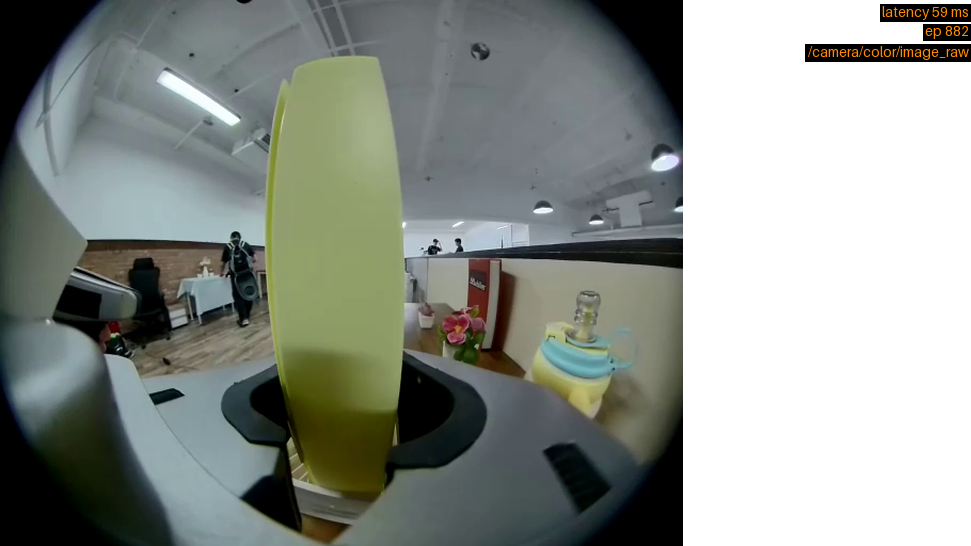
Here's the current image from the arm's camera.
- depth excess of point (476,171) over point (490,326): 306 centimetres
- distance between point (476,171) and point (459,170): 52 centimetres
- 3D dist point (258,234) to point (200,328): 273 centimetres
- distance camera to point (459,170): 357 centimetres
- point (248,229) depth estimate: 357 centimetres
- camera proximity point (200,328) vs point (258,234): Point (200,328)
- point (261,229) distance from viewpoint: 400 centimetres
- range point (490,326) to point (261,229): 471 centimetres
